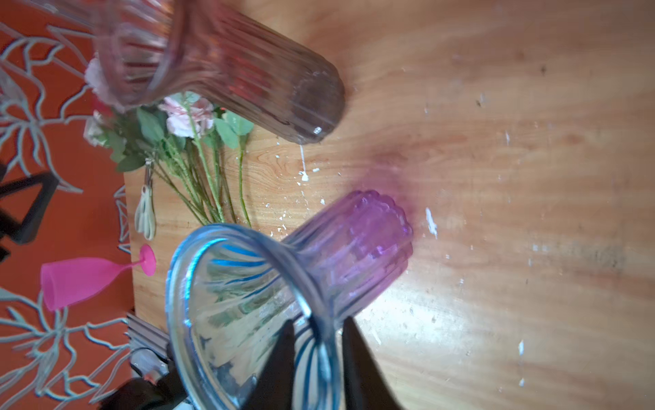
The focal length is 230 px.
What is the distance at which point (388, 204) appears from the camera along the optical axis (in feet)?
0.891

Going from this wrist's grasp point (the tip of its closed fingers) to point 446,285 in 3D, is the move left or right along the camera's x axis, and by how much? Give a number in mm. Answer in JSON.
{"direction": "right", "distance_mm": 143}

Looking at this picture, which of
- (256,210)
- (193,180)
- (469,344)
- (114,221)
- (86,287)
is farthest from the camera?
(114,221)

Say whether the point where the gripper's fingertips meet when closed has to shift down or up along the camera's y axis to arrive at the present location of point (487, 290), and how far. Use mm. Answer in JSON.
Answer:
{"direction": "down", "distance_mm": 39}

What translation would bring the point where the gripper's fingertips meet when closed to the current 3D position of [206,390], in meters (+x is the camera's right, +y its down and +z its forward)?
(-0.058, 0.043, 0.025)

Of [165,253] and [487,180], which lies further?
[165,253]

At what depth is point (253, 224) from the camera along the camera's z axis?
392mm

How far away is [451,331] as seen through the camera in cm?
25.7

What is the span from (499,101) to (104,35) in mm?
327

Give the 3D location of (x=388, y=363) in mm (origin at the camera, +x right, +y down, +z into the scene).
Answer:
(88, 199, 294)

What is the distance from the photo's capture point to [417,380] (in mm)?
278

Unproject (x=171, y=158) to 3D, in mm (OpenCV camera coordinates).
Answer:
(-273, -69, 422)

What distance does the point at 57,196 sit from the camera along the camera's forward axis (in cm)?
53.6

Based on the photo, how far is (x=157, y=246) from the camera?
0.547 m

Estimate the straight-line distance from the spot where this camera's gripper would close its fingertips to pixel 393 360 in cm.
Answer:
26.1

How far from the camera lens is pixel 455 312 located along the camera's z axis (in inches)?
9.98

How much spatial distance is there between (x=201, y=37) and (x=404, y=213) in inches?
9.52

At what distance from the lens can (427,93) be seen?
0.824 feet

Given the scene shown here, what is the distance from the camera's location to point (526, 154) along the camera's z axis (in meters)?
0.215

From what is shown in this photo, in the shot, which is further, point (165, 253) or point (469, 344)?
point (165, 253)

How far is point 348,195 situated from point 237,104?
16.5 centimetres

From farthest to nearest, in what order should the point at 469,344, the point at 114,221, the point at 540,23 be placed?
the point at 114,221
the point at 469,344
the point at 540,23

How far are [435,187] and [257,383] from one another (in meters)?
0.247

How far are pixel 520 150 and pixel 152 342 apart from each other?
828mm

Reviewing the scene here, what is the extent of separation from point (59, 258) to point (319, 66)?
73.0cm

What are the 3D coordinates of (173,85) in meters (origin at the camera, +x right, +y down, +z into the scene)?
(-0.088, -0.063, 0.138)

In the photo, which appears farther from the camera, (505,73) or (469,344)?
(469,344)
